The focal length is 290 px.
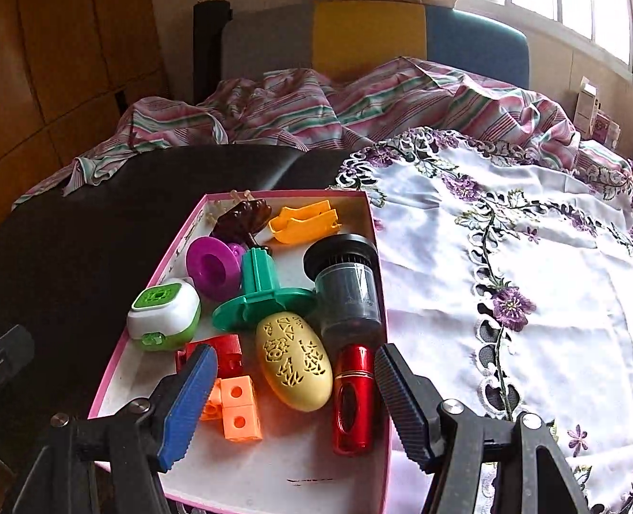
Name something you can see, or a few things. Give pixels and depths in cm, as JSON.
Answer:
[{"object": "yellow patterned egg", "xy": [294, 360], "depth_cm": 16.8}, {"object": "orange cube blocks", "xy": [237, 408], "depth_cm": 15.3}, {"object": "orange clip", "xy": [304, 222], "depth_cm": 27.7}, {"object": "red metal tube", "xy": [352, 401], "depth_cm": 15.6}, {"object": "teal stand", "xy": [260, 298], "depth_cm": 19.6}, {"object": "brown comb", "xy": [246, 217], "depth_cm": 25.0}]

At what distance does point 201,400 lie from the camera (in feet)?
0.281

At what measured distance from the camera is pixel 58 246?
1.108 ft

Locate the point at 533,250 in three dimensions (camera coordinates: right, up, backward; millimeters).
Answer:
(269, 11, -290)

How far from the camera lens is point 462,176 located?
1.308 feet

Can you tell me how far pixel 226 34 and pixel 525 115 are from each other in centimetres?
103.3

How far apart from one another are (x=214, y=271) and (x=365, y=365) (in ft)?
0.471

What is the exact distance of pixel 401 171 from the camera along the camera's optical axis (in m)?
0.410

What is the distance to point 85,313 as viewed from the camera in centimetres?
23.8

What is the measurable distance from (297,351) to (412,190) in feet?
0.938

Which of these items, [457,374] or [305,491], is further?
[457,374]

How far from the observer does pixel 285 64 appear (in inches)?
33.56

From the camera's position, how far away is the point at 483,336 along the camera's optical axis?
21.2cm

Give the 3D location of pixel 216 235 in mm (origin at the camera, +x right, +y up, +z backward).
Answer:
(-88, 19, -249)

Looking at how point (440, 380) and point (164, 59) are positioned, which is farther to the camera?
point (164, 59)

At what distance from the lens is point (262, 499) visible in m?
0.125

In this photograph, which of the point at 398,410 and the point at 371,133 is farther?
the point at 371,133

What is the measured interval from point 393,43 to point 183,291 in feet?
3.102
